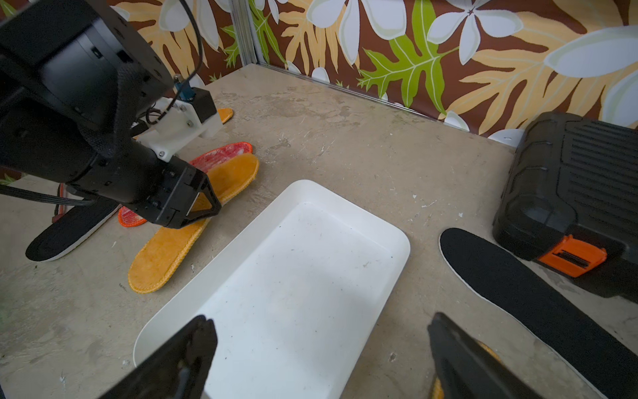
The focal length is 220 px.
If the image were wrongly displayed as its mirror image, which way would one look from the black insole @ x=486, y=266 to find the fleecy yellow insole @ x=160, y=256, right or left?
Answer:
right
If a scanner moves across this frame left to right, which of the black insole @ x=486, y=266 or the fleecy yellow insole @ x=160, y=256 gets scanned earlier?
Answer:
the fleecy yellow insole
